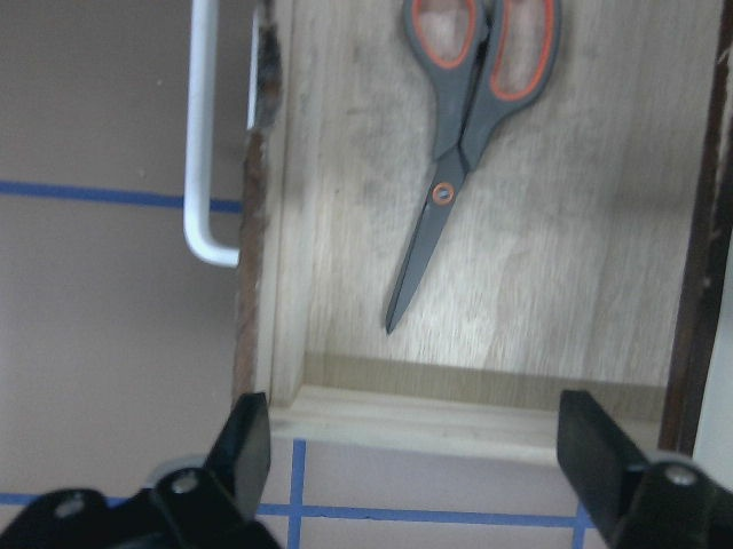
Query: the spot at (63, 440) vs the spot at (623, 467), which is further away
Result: The spot at (63, 440).
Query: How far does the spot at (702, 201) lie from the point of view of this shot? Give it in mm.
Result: 204mm.
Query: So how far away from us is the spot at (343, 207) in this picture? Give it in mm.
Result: 284mm.
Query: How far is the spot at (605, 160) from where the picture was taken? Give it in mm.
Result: 282mm.
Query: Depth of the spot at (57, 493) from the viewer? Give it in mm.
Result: 94mm.
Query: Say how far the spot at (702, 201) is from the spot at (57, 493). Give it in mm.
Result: 224mm.
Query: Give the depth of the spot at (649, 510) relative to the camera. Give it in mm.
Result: 94mm.
